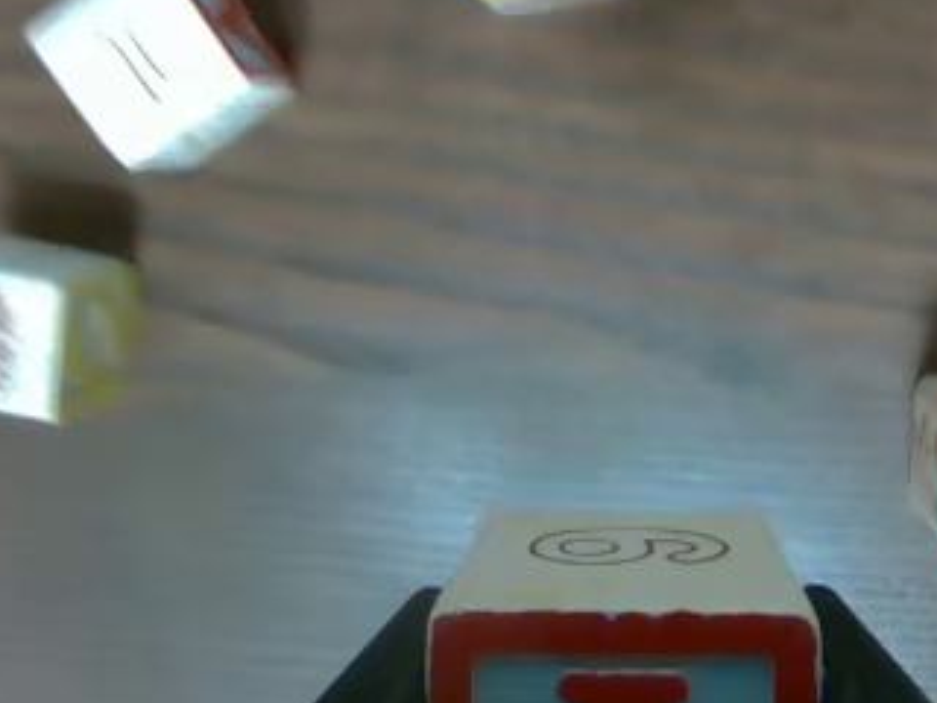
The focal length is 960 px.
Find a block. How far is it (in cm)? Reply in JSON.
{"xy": [628, 660], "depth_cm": 7.2}
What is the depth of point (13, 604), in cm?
23.2
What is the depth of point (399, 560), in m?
0.23
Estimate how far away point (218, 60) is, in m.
0.17
